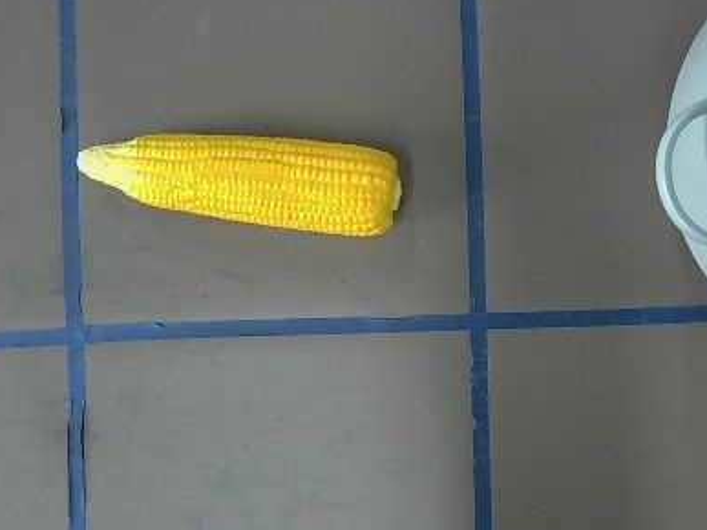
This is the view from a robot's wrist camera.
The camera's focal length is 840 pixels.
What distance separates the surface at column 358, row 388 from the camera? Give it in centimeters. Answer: 50.2 cm
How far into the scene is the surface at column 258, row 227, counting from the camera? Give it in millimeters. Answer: 508 mm
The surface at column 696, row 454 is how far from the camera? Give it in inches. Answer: 19.1 in
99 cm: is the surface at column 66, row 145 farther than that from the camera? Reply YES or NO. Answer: NO
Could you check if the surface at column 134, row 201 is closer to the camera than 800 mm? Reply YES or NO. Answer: YES
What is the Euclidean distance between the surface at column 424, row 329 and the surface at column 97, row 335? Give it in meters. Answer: 0.193 m
